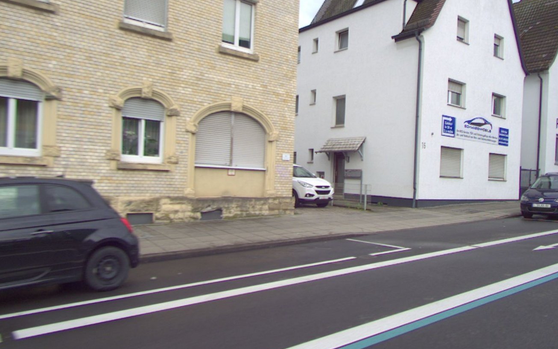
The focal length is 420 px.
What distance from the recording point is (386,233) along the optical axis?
11.3 metres

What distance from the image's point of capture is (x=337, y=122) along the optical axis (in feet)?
72.6

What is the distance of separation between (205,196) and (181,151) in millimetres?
1407

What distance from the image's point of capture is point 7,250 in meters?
4.83

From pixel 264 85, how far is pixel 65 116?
5.69 metres

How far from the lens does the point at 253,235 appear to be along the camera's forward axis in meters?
9.85

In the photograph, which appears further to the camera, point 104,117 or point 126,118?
point 126,118

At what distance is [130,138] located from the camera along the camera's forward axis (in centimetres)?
1095

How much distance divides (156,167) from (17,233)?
19.8 feet

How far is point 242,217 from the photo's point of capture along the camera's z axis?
12263mm

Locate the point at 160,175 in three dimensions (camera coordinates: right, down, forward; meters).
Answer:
(-3.09, 0.04, 11.05)

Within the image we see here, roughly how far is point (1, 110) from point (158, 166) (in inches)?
143

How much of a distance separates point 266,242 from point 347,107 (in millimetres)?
13296

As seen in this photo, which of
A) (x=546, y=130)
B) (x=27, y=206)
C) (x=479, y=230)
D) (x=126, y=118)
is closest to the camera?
(x=27, y=206)

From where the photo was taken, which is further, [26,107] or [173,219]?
[173,219]

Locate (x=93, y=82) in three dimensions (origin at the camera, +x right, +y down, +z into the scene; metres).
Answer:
(-4.39, -2.10, 9.97)

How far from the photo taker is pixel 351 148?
65.6 feet

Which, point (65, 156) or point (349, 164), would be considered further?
point (349, 164)

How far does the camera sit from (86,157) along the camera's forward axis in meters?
9.93

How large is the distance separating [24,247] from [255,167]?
850cm

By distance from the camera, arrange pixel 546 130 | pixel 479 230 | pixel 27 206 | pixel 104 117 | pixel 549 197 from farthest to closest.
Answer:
pixel 546 130 → pixel 549 197 → pixel 479 230 → pixel 104 117 → pixel 27 206

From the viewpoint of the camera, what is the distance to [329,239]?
10.3 metres

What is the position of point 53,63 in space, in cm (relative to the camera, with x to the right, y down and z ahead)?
(-507, -238, 946)
